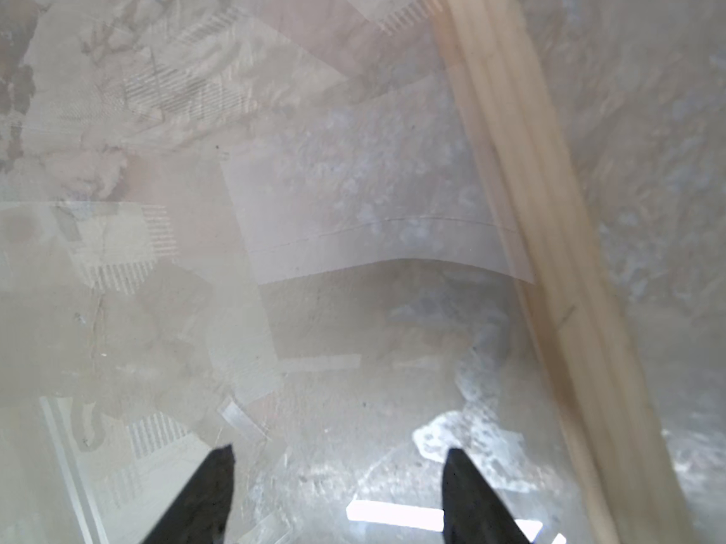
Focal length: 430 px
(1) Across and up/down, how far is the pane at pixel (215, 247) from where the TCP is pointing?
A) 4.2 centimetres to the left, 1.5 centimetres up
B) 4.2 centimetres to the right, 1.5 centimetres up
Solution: A) 4.2 centimetres to the left, 1.5 centimetres up
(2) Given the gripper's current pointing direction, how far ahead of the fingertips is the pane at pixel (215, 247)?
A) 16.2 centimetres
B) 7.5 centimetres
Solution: B) 7.5 centimetres
